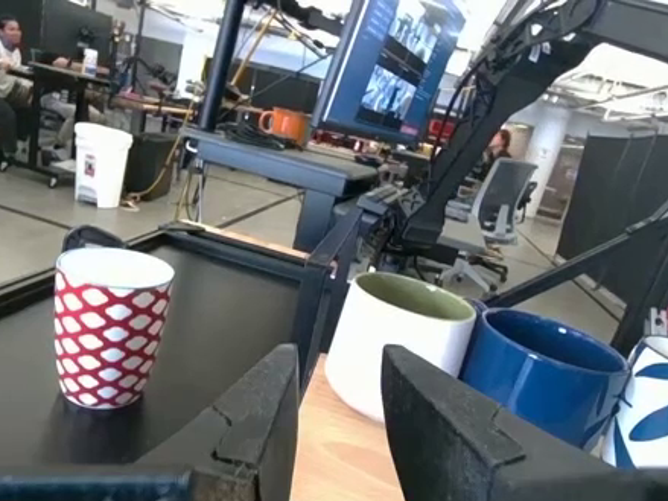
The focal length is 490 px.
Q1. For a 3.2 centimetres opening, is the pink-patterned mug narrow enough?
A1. No

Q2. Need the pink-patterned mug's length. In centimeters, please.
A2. 12.7

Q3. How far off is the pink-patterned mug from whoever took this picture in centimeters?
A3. 36.6

